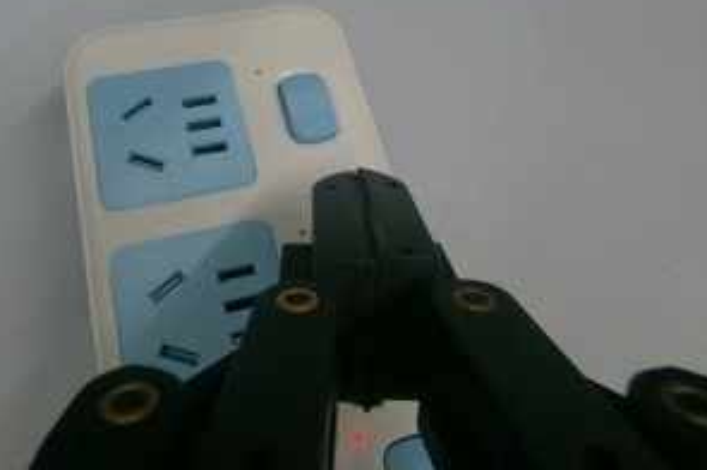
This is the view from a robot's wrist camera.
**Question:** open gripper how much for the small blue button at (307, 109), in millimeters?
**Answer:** 11 millimeters

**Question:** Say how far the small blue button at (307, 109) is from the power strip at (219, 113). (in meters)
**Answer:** 0.021 meters

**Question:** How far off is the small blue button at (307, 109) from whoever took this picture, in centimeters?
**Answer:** 12.5 centimeters

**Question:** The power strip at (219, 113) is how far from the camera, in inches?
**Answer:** 4.8 inches

